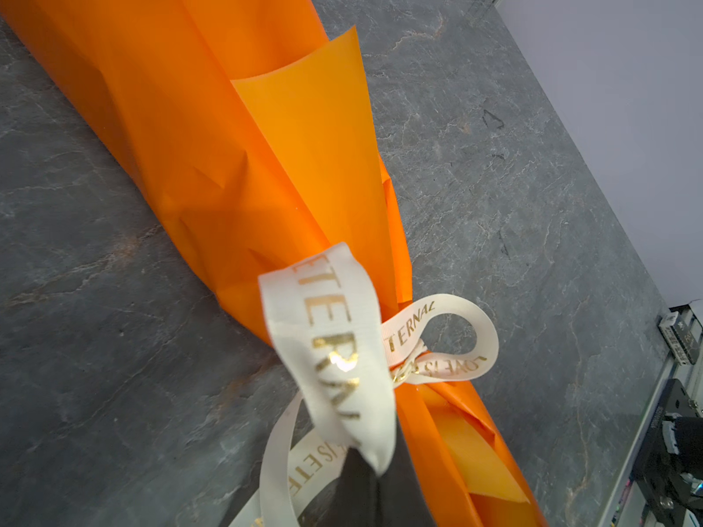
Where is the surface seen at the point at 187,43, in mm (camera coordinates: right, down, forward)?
(-79, -100, 148)

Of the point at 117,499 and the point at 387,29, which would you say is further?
the point at 387,29

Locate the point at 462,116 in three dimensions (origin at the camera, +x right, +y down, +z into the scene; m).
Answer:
(0.150, -0.186, 0.389)

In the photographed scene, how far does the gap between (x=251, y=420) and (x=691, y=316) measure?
0.742m

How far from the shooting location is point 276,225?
5.78 inches

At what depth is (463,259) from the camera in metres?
0.300

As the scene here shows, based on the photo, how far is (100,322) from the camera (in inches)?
6.61

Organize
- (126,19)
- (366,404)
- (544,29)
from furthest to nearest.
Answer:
1. (544,29)
2. (126,19)
3. (366,404)

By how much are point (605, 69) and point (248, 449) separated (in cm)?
73.2

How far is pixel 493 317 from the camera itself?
0.291 meters

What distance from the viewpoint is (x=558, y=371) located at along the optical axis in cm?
30.5

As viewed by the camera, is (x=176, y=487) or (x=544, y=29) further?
(x=544, y=29)

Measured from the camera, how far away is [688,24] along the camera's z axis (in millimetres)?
412

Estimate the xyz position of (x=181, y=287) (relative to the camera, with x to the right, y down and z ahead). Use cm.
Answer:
(-10.3, 1.4, 18.8)

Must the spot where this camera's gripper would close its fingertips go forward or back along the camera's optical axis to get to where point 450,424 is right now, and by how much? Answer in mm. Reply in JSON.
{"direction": "forward", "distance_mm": 71}

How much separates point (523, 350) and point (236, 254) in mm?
285

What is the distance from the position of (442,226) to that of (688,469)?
0.391 meters

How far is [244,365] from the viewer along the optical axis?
0.618 feet

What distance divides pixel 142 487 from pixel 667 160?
0.756 m

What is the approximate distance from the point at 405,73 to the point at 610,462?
467 millimetres

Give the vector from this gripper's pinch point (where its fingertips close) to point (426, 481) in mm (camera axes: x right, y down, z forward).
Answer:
(34, 55, 57)

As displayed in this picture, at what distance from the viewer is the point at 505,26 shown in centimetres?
56.8

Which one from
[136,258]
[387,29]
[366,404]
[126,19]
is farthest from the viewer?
[387,29]

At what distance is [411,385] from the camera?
166 millimetres

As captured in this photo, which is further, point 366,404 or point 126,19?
point 126,19

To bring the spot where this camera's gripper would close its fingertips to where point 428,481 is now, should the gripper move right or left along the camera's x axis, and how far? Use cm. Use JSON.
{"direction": "right", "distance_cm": 3.4}

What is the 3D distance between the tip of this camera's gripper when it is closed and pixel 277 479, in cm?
10.1
